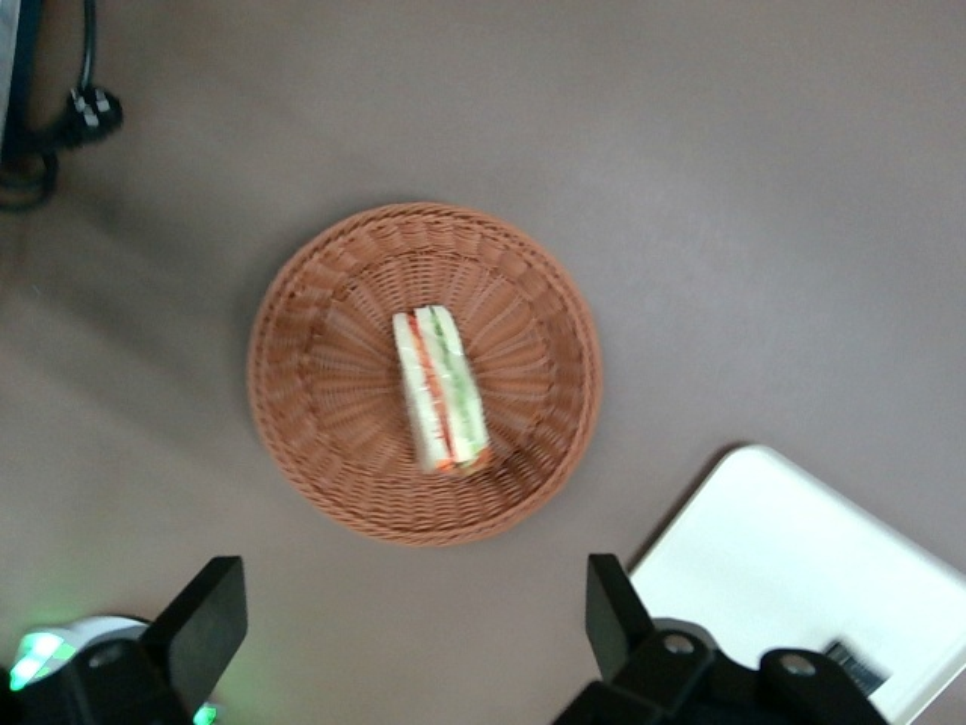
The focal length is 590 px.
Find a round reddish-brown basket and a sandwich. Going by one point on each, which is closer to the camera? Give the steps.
Round reddish-brown basket: pixel (325, 302), depth ≈ 50.7 cm
Sandwich: pixel (438, 387), depth ≈ 45.3 cm
Comparison: 45.3 < 50.7
Closer to the camera: sandwich
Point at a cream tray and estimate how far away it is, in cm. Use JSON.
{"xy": [787, 552], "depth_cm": 59.9}
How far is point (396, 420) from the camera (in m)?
0.54
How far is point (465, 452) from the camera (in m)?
0.42
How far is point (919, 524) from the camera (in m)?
0.60
